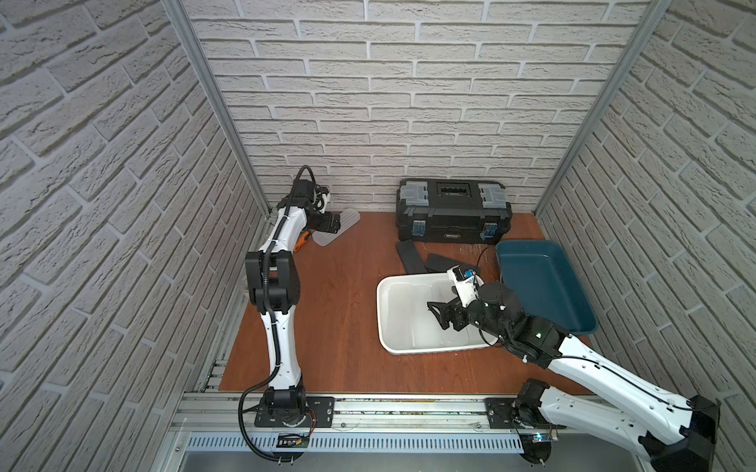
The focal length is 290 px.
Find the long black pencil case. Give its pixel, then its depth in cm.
(412, 264), 104.3 cm
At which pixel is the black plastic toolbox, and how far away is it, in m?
(435, 210), 0.994 m
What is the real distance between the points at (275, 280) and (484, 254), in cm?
78.9
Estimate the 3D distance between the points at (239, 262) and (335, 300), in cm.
40.4
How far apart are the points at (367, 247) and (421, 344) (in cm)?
42.4
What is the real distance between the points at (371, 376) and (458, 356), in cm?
26.6
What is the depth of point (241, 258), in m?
1.080
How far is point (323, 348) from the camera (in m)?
0.864
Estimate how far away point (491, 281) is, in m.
1.023
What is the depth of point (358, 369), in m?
0.829
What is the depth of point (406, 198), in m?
1.027
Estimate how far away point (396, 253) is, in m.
1.086
